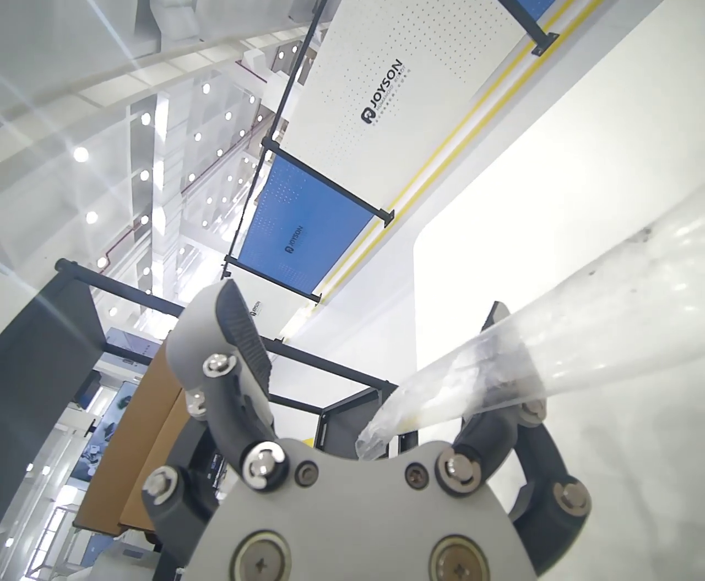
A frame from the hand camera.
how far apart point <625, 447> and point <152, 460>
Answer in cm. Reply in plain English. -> ~50 cm
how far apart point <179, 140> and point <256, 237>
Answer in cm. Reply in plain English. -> ~352 cm
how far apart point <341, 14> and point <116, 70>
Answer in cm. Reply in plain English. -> ~395 cm
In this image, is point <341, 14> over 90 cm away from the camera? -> yep
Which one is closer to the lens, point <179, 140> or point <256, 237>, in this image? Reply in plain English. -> Should be point <256, 237>.
